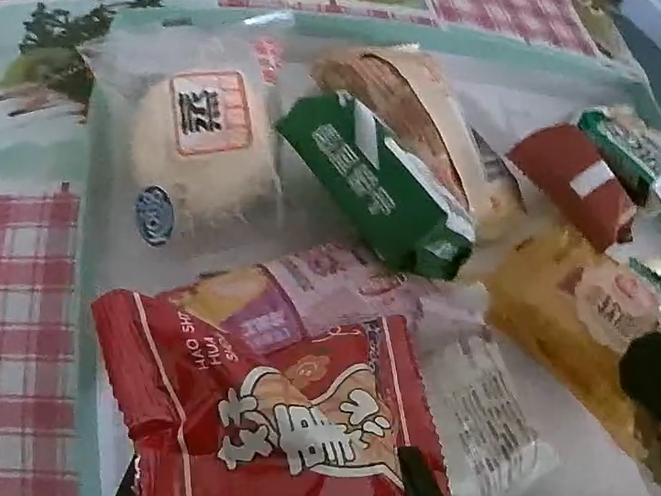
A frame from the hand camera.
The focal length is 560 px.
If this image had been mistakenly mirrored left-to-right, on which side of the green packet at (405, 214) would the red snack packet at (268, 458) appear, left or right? right
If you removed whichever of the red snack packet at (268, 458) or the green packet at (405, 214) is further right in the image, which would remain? the red snack packet
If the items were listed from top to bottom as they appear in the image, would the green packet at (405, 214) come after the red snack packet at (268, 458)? no
